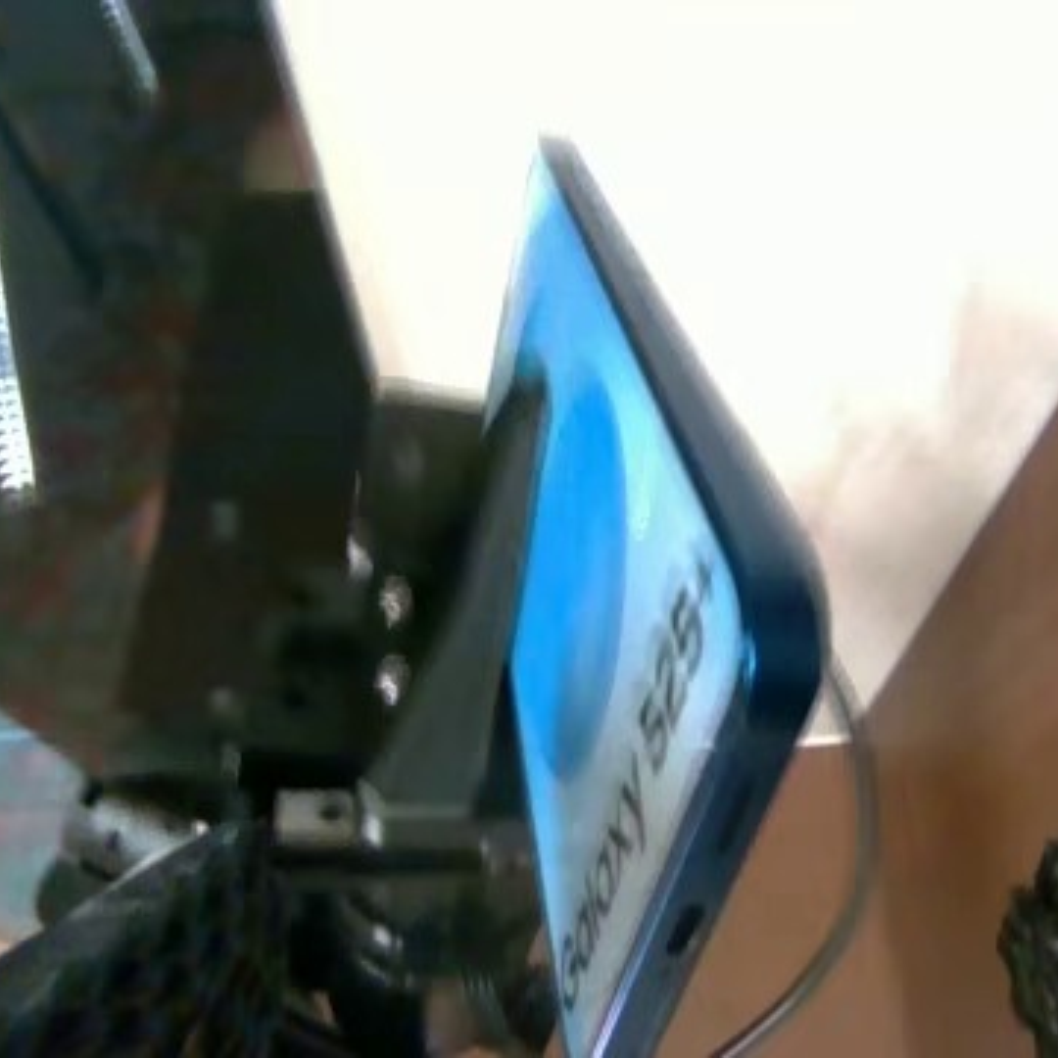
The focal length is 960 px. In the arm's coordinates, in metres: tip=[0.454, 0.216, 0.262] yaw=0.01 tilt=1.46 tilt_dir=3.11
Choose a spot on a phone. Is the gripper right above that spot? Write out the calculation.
Phone: pixel (671, 642)
Spot straight below the gripper: (675, 875)
Error right in the picture ≈ -0.014 m
Error up in the picture ≈ 0.019 m
Picture right, in the arm's axes = (cos(yaw), sin(yaw)) = (cos(0.01), sin(0.01)) = (1.000, 0.010)
Picture up, in the arm's axes = (-sin(yaw), cos(yaw)) = (-0.010, 1.000)
Move = error right × picture right + error up × picture up = -0.014 × (1.000, 0.010) + 0.019 × (-0.010, 1.000) = (-0.014, 0.019) m
Target = tip + move = (0.454, 0.216) + (-0.014, 0.019) = (0.440, 0.235) m
Length of the move = √((-0.014)² + 0.019²) = 0.024 m
Lined up (within 0.02 m)? 0.024 ≥ 0.02, so no
